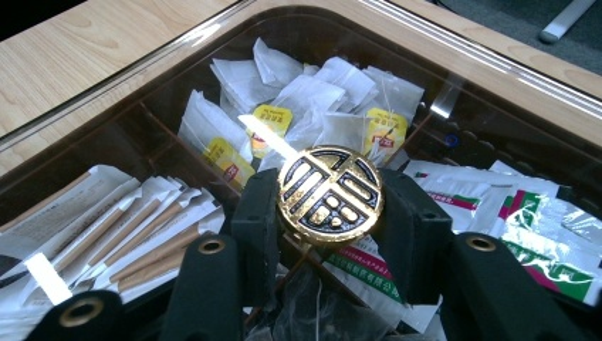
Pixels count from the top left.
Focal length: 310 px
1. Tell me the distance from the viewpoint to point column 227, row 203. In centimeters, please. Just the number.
15.4
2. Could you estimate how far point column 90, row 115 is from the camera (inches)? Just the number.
9.5
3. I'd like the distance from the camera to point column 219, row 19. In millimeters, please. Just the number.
298
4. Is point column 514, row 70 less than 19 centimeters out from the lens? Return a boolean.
false
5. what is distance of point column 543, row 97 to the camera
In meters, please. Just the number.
0.245
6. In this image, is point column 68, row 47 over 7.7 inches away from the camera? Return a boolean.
true
